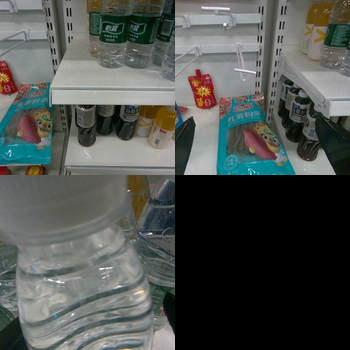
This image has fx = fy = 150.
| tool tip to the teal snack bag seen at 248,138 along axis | 23.2 cm |
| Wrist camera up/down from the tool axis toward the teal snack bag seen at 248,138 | down |
